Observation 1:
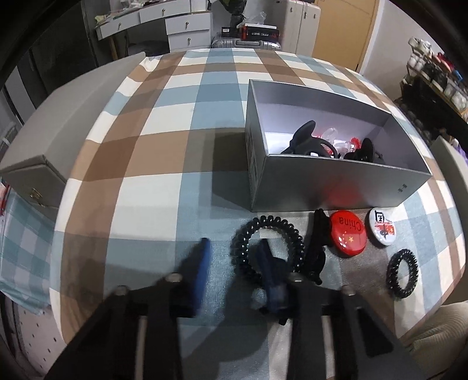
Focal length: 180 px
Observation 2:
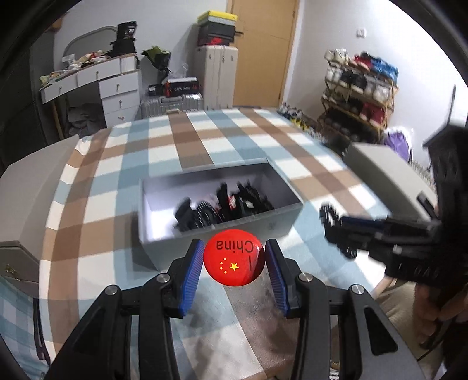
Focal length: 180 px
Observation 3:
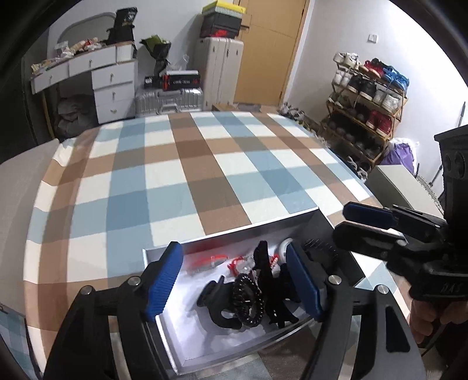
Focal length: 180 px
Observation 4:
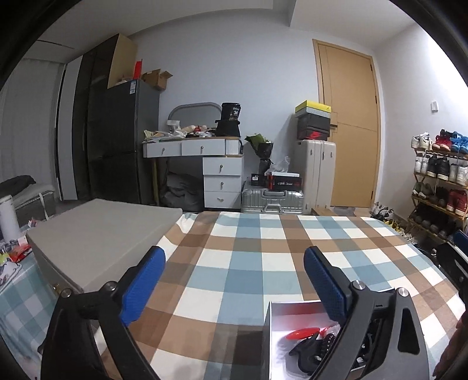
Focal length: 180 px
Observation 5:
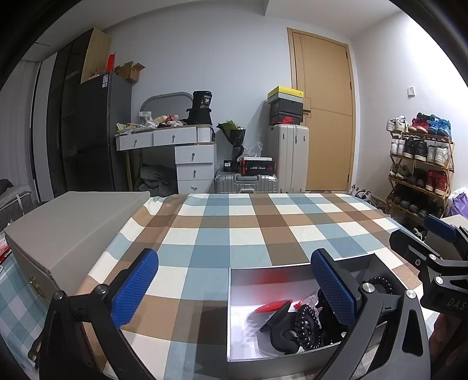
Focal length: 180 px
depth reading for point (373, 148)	62.5 in.
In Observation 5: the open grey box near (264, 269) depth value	6.5 in.
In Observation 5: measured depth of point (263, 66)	61.7 in.
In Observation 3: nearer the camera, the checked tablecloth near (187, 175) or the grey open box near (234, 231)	The grey open box.
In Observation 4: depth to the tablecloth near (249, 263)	13.2 in.
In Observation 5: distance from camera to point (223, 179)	51.0 in.
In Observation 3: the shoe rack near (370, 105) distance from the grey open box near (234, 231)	61.9 in.
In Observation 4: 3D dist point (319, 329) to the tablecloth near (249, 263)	7.5 in.
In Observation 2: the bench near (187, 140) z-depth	16.0 in.
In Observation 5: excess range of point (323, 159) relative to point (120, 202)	61.9 in.
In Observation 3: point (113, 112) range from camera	40.7 in.
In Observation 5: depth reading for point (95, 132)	50.5 in.
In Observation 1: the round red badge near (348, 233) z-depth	4.9 in.
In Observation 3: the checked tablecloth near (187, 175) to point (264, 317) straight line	8.9 in.
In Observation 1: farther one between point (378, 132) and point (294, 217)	Point (378, 132).
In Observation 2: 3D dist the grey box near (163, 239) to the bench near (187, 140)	12.4 in.
